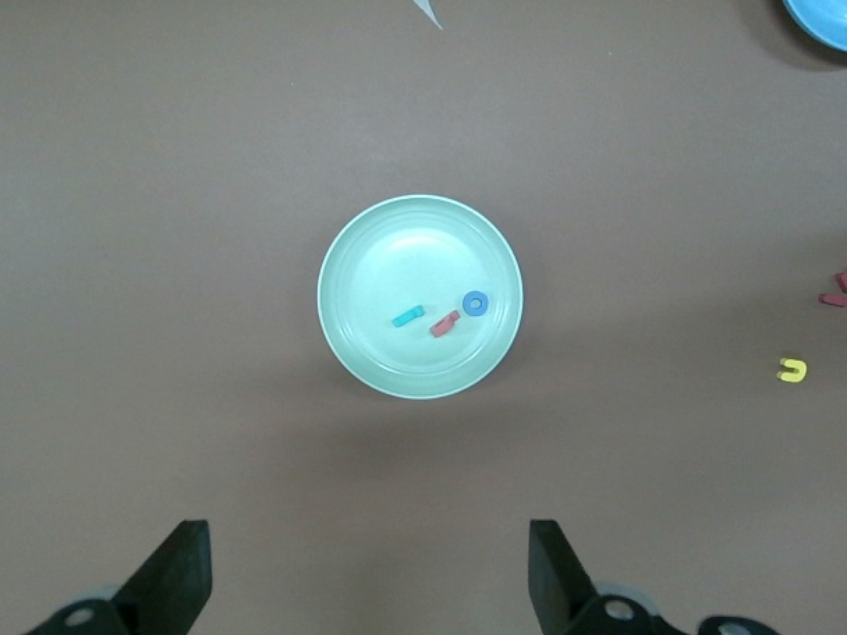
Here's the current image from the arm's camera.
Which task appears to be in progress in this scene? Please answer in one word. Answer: Sorting
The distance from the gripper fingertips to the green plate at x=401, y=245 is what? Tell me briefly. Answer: Close to 0.393 metres.
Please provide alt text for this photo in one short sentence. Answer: An open black gripper is seen above a plain surface with a pale green plate holding three small colourful pieces.
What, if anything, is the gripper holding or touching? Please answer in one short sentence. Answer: The gripper is not holding or touching anything.
